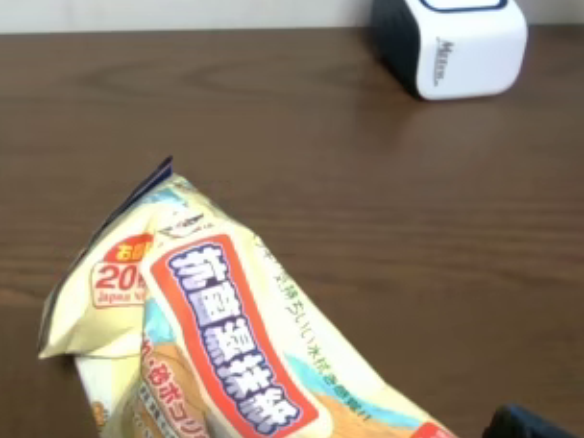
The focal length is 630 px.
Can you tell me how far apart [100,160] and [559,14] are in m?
0.489

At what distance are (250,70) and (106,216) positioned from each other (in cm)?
21.8

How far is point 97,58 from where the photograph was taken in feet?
1.665

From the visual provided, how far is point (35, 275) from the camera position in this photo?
12.04 inches

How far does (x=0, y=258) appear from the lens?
31.2 cm

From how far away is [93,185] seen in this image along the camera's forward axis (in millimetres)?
371

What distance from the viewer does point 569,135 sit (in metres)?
0.485

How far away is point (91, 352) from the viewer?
25.4cm

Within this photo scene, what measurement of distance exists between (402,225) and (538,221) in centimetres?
8.3

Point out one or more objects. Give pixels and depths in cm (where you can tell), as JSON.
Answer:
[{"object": "scanner", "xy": [446, 16], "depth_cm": 47.3}, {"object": "bag", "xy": [229, 392]}]

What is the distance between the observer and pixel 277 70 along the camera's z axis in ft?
1.712

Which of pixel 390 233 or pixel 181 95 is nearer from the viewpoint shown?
pixel 390 233

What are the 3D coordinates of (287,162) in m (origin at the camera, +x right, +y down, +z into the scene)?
(-0.005, -0.037, 0.416)

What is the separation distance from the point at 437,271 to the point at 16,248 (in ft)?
0.742

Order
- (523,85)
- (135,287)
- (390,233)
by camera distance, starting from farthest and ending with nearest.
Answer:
(523,85) → (390,233) → (135,287)

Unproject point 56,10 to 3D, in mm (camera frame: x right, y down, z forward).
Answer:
(-212, -189, 536)

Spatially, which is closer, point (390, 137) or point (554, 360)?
point (554, 360)

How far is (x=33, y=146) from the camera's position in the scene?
39.7 centimetres
